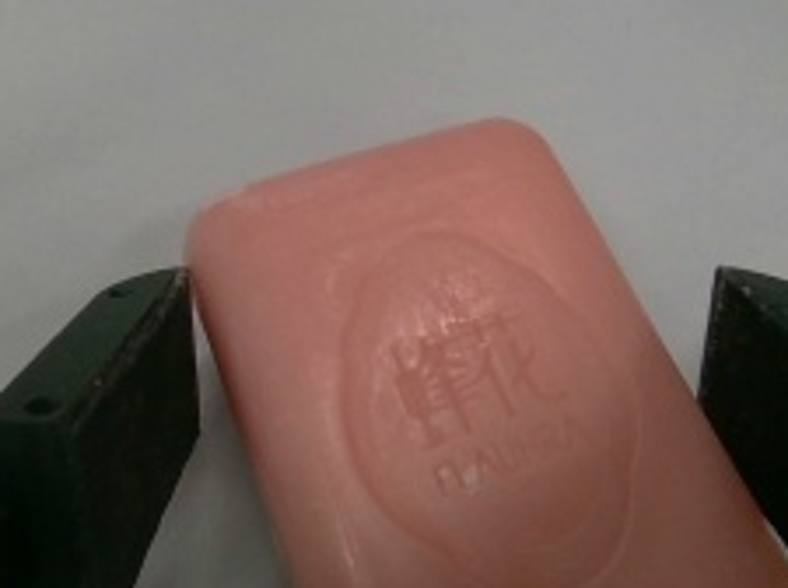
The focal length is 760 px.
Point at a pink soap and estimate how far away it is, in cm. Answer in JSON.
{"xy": [530, 547], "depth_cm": 8.1}
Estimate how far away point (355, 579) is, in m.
0.079
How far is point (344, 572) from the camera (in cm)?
7.9
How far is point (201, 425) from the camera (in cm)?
10.8
